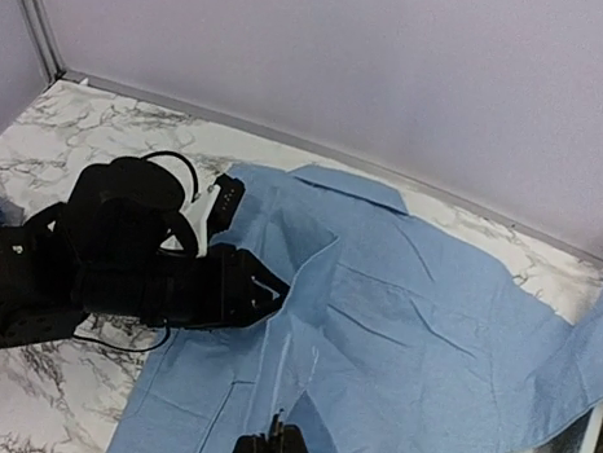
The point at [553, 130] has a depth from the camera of 17.6 in.
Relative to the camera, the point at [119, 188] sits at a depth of 10.1 in.
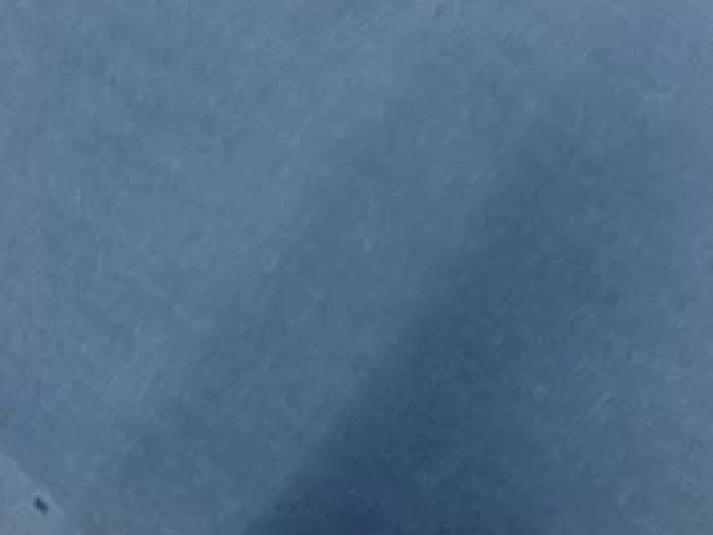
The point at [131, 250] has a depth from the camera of 4.2 in.
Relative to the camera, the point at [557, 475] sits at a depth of 3.9 in.
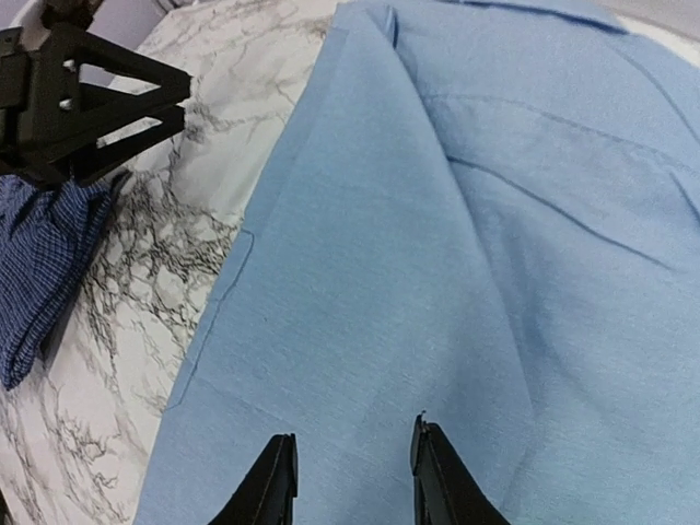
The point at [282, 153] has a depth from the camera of 9.8 in.
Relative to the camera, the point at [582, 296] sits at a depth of 5.9 in.
